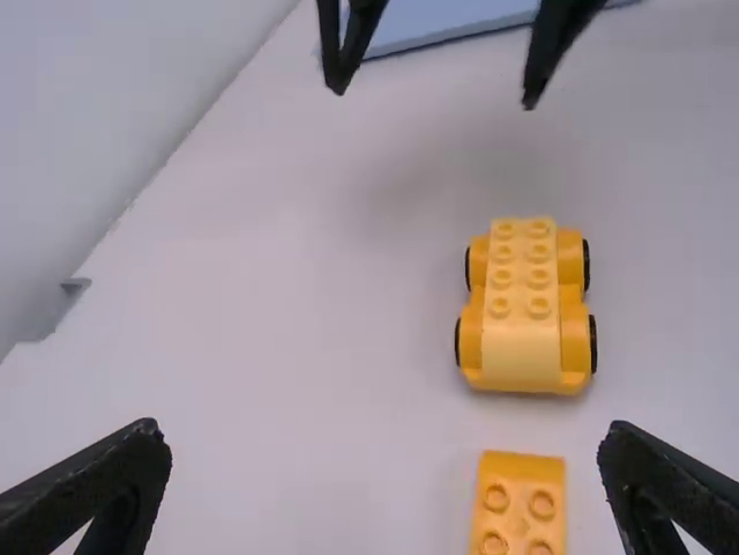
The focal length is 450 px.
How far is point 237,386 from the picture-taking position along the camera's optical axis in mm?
265

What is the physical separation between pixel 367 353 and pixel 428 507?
88mm

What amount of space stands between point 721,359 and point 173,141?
22.60 inches

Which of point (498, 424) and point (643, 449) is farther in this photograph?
point (498, 424)

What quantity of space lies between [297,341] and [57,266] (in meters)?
0.291

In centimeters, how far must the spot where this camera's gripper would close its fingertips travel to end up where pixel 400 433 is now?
12.8

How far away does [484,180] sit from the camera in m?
0.323

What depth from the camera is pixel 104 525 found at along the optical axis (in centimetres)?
8.1

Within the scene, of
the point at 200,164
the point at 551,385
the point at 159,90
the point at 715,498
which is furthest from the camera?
the point at 159,90

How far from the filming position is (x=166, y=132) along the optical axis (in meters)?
0.541

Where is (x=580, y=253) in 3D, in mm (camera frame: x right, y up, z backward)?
(96, 14, -216)

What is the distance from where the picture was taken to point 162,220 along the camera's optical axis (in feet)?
1.391

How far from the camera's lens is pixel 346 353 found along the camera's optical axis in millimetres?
257

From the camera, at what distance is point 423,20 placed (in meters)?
0.535

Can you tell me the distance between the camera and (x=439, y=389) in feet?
0.740

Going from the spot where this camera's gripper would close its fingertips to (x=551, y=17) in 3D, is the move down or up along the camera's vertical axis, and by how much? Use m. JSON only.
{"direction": "up", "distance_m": 0.136}

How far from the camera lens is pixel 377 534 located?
18.9 cm

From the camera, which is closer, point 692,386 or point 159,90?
point 692,386

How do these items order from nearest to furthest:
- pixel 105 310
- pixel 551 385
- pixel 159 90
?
pixel 551 385, pixel 105 310, pixel 159 90

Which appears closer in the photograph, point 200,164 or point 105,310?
point 105,310

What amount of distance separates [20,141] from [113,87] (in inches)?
4.90

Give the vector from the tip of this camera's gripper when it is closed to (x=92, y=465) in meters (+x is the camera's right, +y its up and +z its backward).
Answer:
(-0.047, 0.005, 0.023)

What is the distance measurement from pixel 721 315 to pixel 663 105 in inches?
7.37

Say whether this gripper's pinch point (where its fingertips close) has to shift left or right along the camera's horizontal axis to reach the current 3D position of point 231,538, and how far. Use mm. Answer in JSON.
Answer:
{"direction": "left", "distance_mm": 69}

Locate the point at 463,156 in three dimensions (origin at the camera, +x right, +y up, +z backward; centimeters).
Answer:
(6.5, 9.7, -35.0)

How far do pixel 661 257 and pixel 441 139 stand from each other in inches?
7.84

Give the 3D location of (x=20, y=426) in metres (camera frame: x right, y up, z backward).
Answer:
(-0.238, -0.095, -0.296)
